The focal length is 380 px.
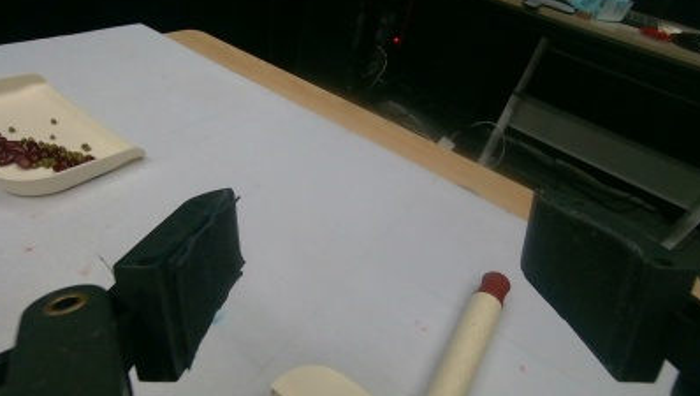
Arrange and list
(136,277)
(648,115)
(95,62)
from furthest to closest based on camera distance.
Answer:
(648,115) → (95,62) → (136,277)

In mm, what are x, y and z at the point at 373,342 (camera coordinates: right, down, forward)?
(16, 96, 253)

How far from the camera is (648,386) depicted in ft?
0.879

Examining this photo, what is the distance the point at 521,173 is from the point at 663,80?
62.9cm

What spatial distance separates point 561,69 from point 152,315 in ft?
5.320

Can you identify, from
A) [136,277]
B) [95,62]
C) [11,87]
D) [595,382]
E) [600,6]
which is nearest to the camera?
[136,277]

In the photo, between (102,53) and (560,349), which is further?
(102,53)

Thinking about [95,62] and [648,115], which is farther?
[648,115]

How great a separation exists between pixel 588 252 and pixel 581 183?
77.95 inches

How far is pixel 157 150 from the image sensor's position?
0.363 meters

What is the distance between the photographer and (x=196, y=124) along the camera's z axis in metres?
0.407

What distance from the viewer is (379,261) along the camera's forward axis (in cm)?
30.9

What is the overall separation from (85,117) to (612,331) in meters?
0.441

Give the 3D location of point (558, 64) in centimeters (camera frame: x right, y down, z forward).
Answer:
(76.0, -48.8, 138.4)

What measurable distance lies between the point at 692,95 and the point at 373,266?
1.436m

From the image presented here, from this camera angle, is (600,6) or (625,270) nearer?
(625,270)

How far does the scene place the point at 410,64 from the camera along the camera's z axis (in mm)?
1924

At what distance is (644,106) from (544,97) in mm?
319

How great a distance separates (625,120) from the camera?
1351 millimetres

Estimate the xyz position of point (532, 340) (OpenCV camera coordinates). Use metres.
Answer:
(0.133, 0.104, 0.278)

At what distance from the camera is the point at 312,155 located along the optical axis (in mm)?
403

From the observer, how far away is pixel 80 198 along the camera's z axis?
300 millimetres

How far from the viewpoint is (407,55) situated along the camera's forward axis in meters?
1.924
